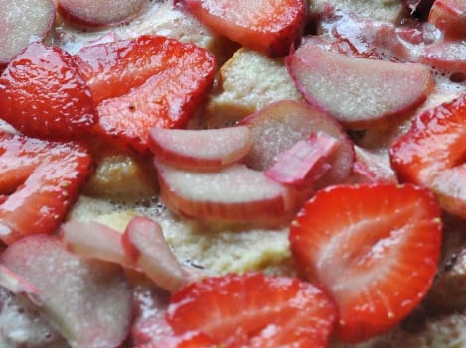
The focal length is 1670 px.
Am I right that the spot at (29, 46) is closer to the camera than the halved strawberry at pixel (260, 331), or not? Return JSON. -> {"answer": false}
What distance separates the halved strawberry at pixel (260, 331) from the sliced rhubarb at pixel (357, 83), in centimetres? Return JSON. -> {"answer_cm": 6.2}
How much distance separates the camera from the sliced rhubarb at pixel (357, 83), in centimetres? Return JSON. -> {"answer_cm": 34.4}
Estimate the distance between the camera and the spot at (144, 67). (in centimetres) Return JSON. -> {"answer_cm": 35.1}
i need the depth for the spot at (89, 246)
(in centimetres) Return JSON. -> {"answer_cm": 32.1}
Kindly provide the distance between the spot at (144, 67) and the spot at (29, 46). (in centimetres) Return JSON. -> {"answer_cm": 2.7}
